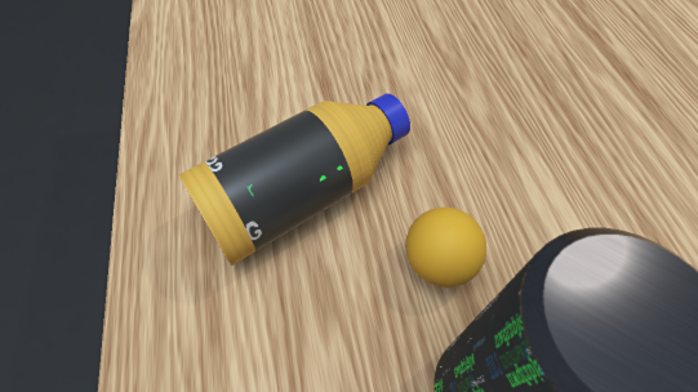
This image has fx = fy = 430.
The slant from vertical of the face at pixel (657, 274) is 90 deg.
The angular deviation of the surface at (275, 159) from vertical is 79 deg.
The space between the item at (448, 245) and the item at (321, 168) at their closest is 4 cm.
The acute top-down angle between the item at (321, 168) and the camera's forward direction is 54 deg.
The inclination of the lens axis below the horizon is 60 deg.
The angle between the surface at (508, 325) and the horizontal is 90 deg.
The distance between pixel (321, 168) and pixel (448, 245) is 8 cm.
